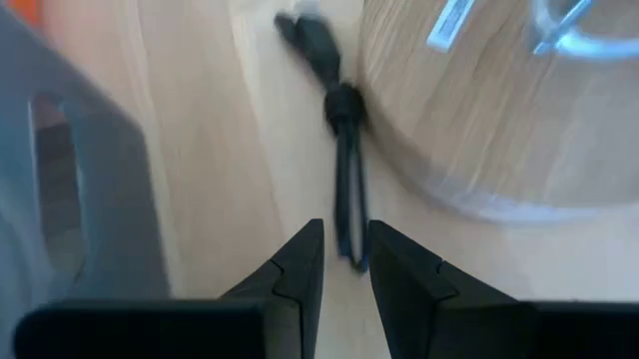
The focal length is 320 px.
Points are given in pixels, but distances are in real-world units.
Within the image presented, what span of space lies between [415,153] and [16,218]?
120 millimetres

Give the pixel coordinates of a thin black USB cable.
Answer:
(346, 174)

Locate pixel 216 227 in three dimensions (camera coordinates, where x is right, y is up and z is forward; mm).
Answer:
(-47, -23, 148)

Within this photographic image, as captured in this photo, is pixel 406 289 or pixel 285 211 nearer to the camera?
pixel 406 289

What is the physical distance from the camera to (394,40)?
0.422 feet

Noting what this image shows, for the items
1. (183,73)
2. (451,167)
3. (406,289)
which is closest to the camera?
(406,289)

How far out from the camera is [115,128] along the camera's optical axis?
0.14 meters

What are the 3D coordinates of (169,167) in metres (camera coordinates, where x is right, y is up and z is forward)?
(-0.072, 0.005, 0.157)

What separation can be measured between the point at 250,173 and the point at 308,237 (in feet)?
0.24

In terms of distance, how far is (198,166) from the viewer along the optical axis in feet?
0.51

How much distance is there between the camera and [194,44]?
17.2 cm

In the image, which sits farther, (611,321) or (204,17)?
(204,17)

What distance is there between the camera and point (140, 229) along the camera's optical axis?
5.42 inches

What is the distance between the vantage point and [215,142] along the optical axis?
158mm

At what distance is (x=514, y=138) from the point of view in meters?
0.12

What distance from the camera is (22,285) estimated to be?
0.08 metres

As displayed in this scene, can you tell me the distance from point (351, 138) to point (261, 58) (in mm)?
67

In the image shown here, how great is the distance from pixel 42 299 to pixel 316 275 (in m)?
0.07
